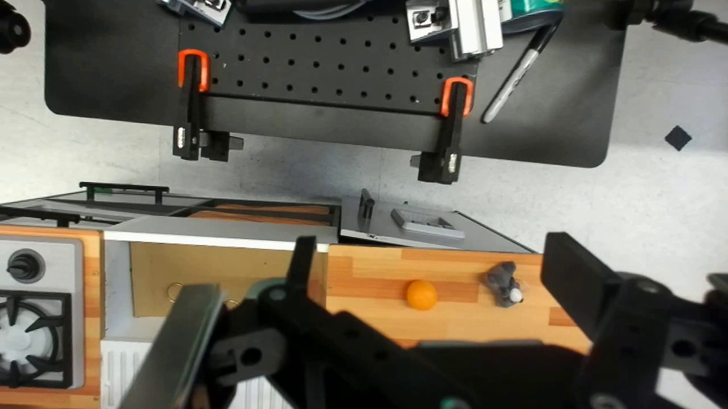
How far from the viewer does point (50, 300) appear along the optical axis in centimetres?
59.2

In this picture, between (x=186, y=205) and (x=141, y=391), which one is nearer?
(x=141, y=391)

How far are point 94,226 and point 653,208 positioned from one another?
1285 mm

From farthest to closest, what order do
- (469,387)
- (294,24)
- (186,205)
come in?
(186,205)
(294,24)
(469,387)

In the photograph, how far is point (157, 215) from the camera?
797 mm

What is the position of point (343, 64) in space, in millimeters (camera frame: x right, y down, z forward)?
(-21, -144, 424)

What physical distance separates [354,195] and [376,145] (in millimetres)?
685

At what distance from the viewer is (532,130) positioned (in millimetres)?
443

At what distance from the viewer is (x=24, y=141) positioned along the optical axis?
1117 millimetres

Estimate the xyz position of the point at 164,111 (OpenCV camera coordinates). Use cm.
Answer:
(-21.2, -10.0, 44.2)

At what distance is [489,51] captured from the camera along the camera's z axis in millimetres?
396

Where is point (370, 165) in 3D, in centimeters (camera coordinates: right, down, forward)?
(1.5, -10.9, 111.4)

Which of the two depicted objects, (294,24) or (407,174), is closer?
(294,24)

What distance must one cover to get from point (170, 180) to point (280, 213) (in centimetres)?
39.8

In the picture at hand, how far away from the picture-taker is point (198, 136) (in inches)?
16.43

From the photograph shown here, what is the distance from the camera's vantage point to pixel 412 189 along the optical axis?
112.4cm

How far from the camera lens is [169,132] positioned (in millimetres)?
1106

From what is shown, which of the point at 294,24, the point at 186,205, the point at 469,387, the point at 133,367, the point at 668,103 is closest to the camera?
the point at 469,387

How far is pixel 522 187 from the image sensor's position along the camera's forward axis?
1.121 metres

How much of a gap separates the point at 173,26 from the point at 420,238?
0.423 metres

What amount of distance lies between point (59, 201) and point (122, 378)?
16.30 inches

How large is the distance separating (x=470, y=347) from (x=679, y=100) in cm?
130.3
